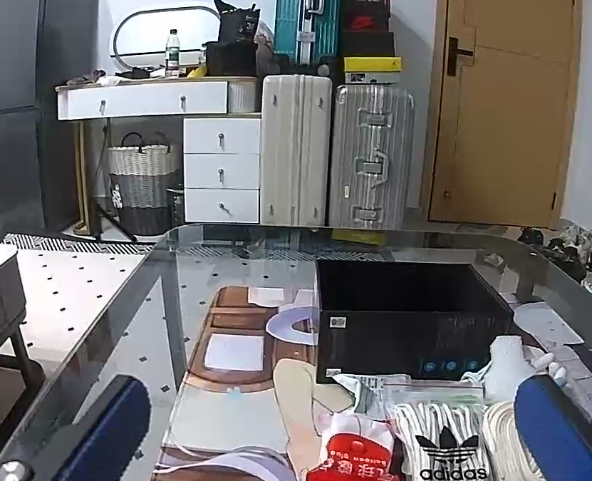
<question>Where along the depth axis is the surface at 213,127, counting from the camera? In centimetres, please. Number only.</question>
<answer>184.5</answer>
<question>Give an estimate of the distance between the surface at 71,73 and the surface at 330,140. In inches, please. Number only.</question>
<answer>55.9</answer>
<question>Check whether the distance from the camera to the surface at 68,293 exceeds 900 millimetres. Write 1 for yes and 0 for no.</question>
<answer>1</answer>
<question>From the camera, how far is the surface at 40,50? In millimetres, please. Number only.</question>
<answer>1686</answer>
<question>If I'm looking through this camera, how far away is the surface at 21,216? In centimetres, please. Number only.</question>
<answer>193.4</answer>
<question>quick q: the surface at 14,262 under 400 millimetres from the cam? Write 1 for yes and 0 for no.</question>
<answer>0</answer>
